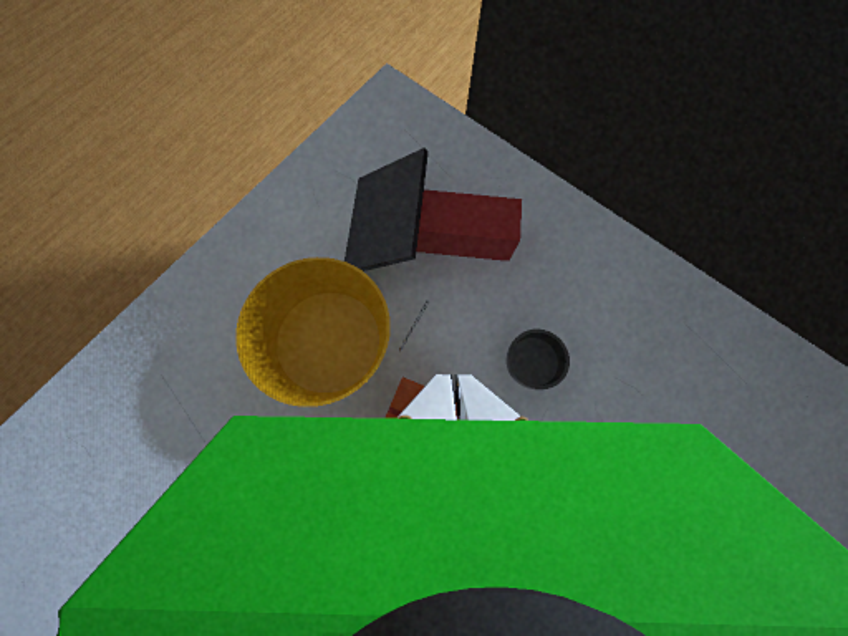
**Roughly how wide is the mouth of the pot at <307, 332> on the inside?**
11.9 cm

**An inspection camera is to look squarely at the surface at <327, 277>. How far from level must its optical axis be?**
13°

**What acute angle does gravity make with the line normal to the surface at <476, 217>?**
0°

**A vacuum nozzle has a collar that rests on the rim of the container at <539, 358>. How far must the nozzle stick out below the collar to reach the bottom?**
1.7 cm

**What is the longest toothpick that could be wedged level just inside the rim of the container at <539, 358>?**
4.8 cm

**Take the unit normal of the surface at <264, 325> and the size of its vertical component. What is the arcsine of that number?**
13°

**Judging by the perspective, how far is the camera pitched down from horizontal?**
75°

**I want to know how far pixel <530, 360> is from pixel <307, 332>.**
21.2 cm

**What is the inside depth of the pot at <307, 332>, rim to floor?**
5.2 cm

